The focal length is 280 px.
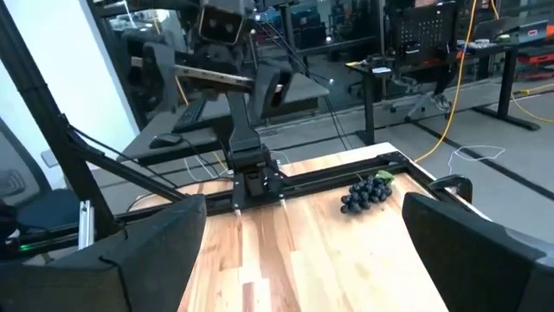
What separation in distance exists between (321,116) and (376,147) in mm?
2987

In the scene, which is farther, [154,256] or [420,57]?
[420,57]

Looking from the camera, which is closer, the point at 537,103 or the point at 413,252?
the point at 413,252

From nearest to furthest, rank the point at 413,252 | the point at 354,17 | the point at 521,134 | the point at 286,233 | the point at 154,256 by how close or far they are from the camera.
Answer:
the point at 154,256 < the point at 413,252 < the point at 286,233 < the point at 521,134 < the point at 354,17

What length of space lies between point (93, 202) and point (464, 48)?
2.710 metres

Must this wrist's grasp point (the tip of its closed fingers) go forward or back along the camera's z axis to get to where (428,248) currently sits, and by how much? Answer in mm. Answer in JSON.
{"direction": "back", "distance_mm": 18}

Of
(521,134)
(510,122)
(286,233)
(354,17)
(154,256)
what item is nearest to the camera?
(154,256)

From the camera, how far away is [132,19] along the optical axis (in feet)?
10.270

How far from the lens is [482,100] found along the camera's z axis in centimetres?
348.9

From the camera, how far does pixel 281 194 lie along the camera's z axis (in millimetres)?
663

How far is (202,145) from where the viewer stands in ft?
3.264

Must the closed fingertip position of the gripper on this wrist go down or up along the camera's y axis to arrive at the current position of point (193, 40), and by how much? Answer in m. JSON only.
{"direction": "up", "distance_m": 0.141}

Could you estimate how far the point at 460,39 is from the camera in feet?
7.607

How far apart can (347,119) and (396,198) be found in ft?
10.235

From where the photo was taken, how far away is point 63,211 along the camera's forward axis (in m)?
1.471

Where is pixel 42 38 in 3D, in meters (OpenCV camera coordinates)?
(-2.234, -1.091, 2.580)

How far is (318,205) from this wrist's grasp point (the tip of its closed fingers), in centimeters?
53.5

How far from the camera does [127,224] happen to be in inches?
26.49

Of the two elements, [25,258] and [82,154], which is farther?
[25,258]

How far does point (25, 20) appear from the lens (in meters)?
2.474

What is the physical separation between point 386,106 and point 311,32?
51.91 inches

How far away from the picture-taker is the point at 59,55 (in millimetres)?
2697

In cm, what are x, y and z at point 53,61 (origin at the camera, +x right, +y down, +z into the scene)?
(-220.0, -90.0, 265.4)

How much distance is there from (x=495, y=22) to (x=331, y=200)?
2.854 m

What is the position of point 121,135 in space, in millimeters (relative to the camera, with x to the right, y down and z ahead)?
(-1876, -237, 3241)

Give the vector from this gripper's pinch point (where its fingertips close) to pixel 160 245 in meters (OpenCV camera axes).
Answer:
(-0.043, 0.005, -0.036)

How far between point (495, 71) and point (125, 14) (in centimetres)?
483.4
